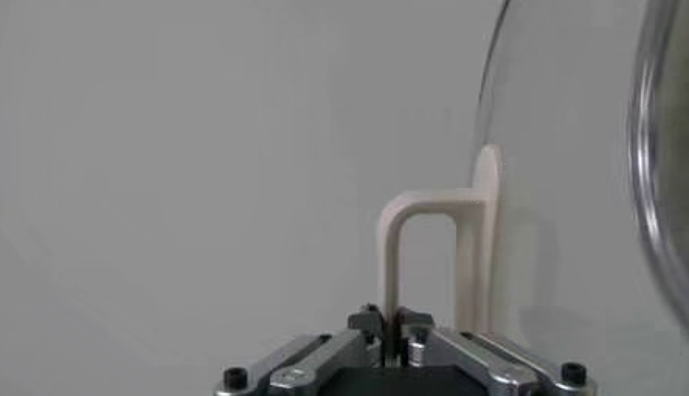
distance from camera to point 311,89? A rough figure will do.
509 millimetres
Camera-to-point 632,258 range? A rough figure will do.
504 millimetres
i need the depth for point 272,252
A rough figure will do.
551 millimetres
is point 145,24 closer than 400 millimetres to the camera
no
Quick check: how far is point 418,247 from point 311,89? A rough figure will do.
197 millimetres
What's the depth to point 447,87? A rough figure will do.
499 millimetres
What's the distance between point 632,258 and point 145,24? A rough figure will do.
543 millimetres
